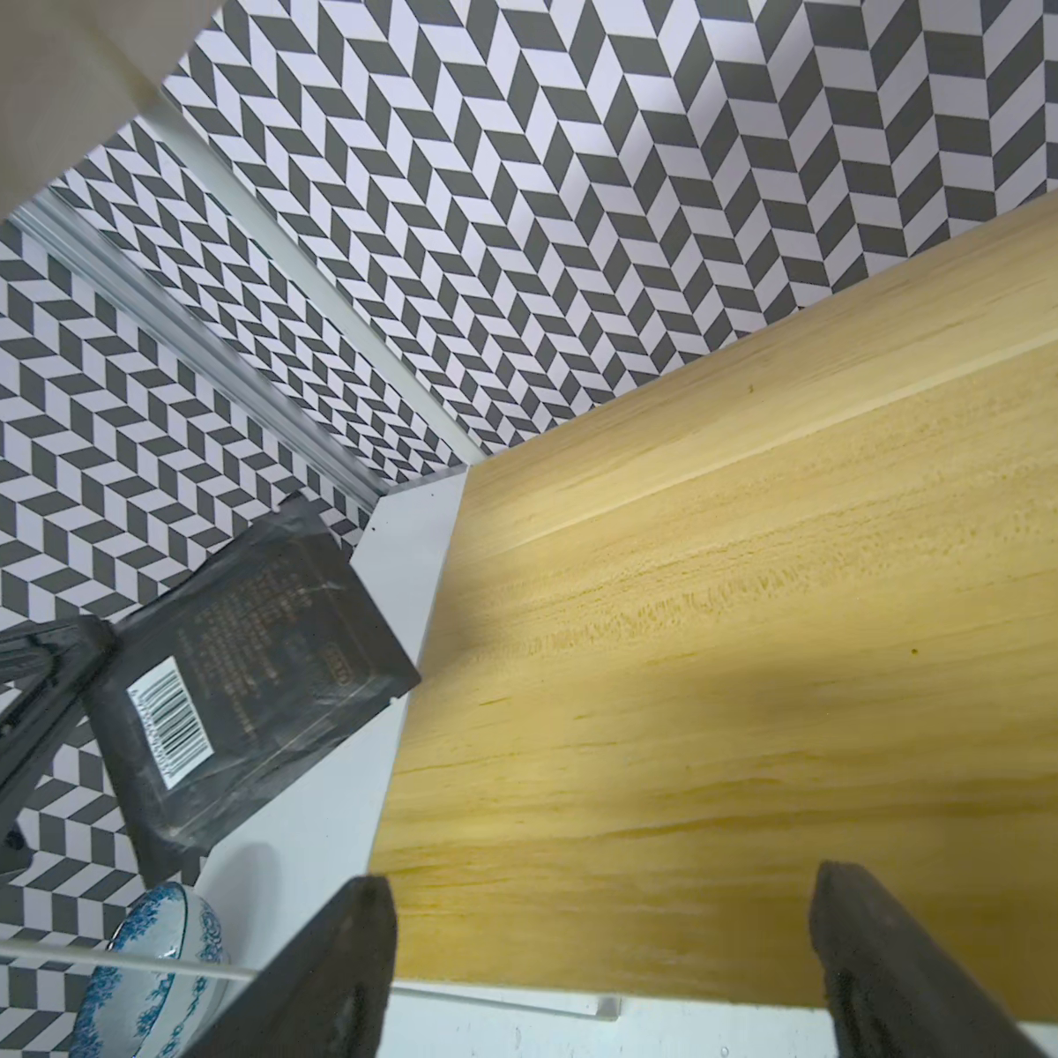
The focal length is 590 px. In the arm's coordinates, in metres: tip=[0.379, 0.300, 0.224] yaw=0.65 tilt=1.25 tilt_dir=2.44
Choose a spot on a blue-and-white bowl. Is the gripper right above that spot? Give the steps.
Blue-and-white bowl: at (152, 971)
Where the gripper would land: (696, 950)
Gap right in the image ≈ -0.029 m
Gap up in the image ≈ -0.014 m
Image right, in the arm's axes = (cos(yaw), sin(yaw)) = (cos(0.65), sin(0.65)) = (0.796, 0.605)
Image up, in the arm's axes = (-sin(yaw), cos(yaw)) = (-0.605, 0.796)
Move = gap right × image right + gap up × image up = -0.029 × (0.796, 0.605) + (-0.014) × (-0.605, 0.796) = (-0.015, -0.029) m
Target = tip + move = (0.379, 0.300) + (-0.015, -0.029) = (0.364, 0.271) m
Length of the move = √((-0.015)² + (-0.029)²) = 0.033 m
Lined up (within 0.02 m)? 0.033 ≥ 0.02, so no
